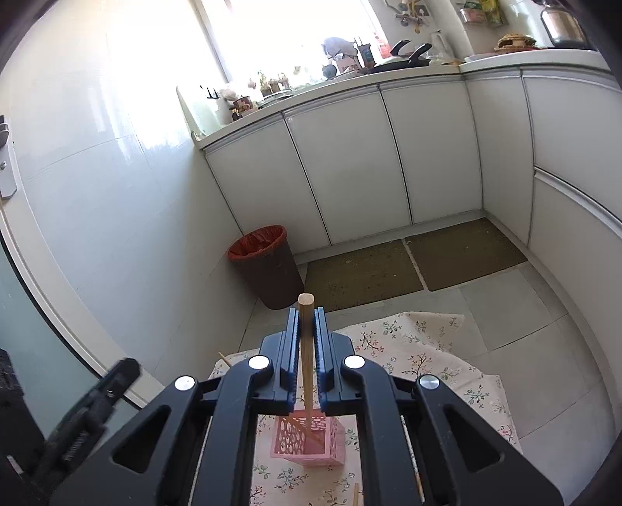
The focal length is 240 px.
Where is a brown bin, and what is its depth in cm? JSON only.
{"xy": [262, 255], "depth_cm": 87.2}
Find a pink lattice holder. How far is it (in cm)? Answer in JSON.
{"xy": [331, 452], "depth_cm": 22.1}
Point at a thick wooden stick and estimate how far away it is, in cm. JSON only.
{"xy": [307, 354], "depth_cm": 12.9}
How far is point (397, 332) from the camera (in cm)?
41.3
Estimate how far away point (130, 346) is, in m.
0.453
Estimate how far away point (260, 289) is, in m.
0.989
